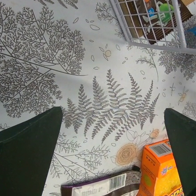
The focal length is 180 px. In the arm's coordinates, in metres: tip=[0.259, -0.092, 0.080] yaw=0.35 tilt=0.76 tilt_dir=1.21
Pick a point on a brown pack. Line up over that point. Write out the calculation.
Brown pack: pixel (104, 187)
Going straight down, the gripper lands at: (84, 91)
Error right in the image ≈ 0.018 m
Error up in the image ≈ -0.145 m
Image right, in the arm's axes = (cos(yaw), sin(yaw)) = (cos(0.35), sin(0.35)) = (0.939, 0.343)
Image up, in the arm's axes = (-sin(yaw), cos(yaw)) = (-0.343, 0.939)
Move = error right × image right + error up × image up = 0.018 × (0.939, 0.343) + (-0.145) × (-0.343, 0.939) = (0.067, -0.130) m
Target = tip + move = (0.259, -0.092) + (0.067, -0.130) = (0.326, -0.222) m
Distance to move = √(0.067² + (-0.130)²) = 0.146 m
Lined up to begin with (within 0.02 m)? 0.146 ≥ 0.02, so no
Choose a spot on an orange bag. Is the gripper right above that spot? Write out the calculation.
Orange bag: pixel (162, 169)
Going straight down, the gripper lands at: (84, 91)
Error right in the image ≈ 0.099 m
Error up in the image ≈ -0.128 m
Image right, in the arm's axes = (cos(yaw), sin(yaw)) = (cos(0.35), sin(0.35)) = (0.939, 0.343)
Image up, in the arm's axes = (-sin(yaw), cos(yaw)) = (-0.343, 0.939)
Move = error right × image right + error up × image up = 0.099 × (0.939, 0.343) + (-0.128) × (-0.343, 0.939) = (0.137, -0.086) m
Target = tip + move = (0.259, -0.092) + (0.137, -0.086) = (0.396, -0.178) m
Distance to move = √(0.137² + (-0.086)²) = 0.162 m
Lined up (within 0.02 m)? 0.162 ≥ 0.02, so no
